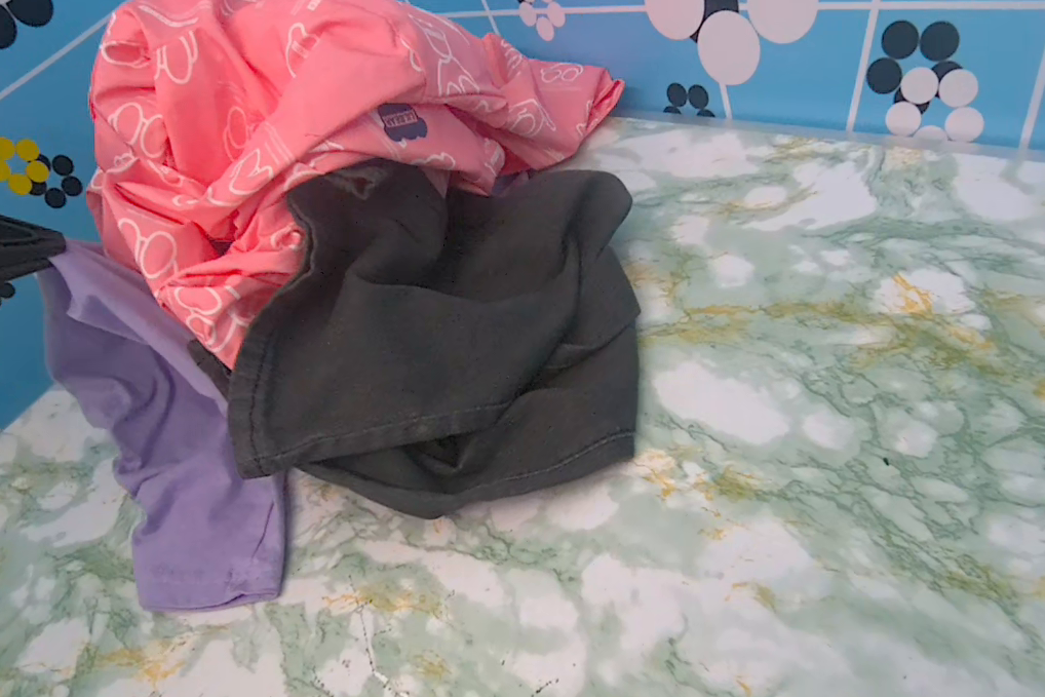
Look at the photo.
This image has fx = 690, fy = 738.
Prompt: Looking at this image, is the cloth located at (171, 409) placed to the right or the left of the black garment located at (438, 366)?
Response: left

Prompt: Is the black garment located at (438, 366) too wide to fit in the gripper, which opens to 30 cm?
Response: No

